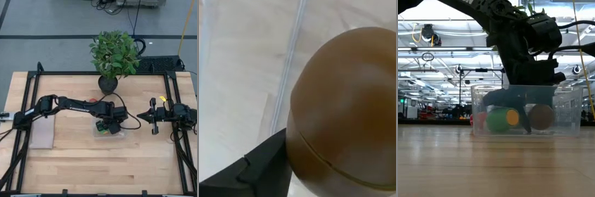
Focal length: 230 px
Operator: What's the camera depth reading for the spot at [207, 3]? Roughly is fine.
Robot: 14 centimetres
Operator: Depth estimate for the brown kiwi at [370, 114], please. Roughly is fine.
Robot: 6 centimetres
Operator: Find which of the spot at [249, 105] and the spot at [369, 143] lies farther from the camera.
Robot: The spot at [249, 105]
Operator: What distance separates the spot at [336, 16] from the camera? Roughly is fine.
Robot: 10 centimetres
Operator: Depth estimate for the spot at [309, 16], please. Roughly is fine.
Robot: 11 centimetres
Operator: Find the distance between the spot at [386, 84] and the camera. Roughly is fine.
Robot: 6 centimetres
Operator: Camera distance of the spot at [372, 100]? Roughly is fine.
Robot: 6 centimetres
